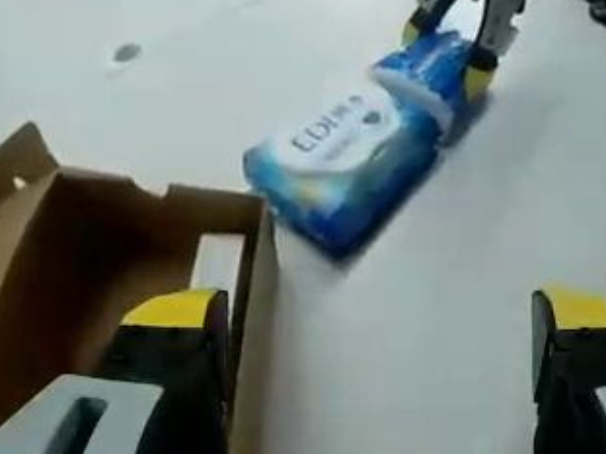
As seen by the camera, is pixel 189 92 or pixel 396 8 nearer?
pixel 189 92

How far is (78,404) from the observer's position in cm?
6.8

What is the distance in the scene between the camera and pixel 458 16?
52.4 cm

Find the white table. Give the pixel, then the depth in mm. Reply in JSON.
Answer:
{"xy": [178, 18], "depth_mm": 522}

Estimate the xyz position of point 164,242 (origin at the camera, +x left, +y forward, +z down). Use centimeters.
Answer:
(10.0, 29.0, 1.5)

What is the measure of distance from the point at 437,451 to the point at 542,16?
661mm

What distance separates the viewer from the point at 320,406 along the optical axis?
254 mm

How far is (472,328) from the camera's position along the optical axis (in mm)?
277

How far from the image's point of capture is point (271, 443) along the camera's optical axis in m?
0.241

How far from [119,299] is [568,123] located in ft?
1.573

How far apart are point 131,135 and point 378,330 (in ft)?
0.970

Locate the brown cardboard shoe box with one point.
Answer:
(22,291)

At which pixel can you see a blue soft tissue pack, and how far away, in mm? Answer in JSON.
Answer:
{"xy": [435, 73], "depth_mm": 345}

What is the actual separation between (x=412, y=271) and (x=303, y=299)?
0.084 meters

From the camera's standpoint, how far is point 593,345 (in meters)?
0.076

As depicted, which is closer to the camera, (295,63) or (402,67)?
(402,67)

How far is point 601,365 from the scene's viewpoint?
0.070 meters

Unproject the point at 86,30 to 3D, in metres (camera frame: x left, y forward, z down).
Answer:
(0.343, 0.515, -0.268)

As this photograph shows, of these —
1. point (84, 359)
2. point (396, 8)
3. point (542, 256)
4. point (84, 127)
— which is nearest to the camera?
point (84, 359)

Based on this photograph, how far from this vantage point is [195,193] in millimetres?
240
